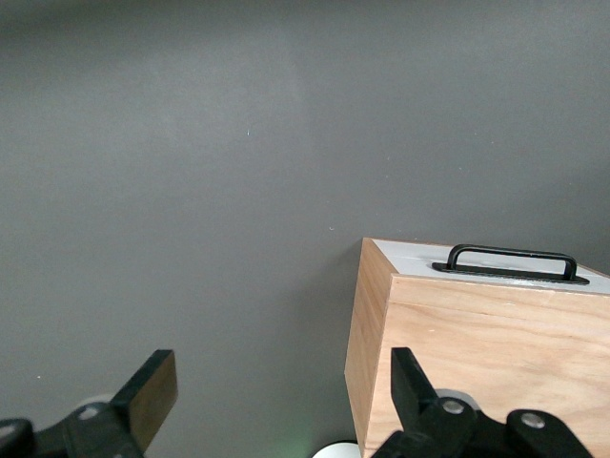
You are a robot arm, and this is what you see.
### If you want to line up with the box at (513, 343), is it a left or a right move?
Confirmed: right.

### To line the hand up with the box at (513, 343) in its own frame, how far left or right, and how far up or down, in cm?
The in-plane displacement from the gripper axis to the box at (513, 343) amounts to 25.3 centimetres to the right and 9.1 centimetres down.

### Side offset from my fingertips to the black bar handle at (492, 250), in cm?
Roughly 24.0 centimetres to the right for the black bar handle at (492, 250).

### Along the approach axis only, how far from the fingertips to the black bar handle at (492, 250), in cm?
29.7 centimetres more.

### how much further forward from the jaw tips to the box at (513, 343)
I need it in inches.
10.4 inches from the fingertips.

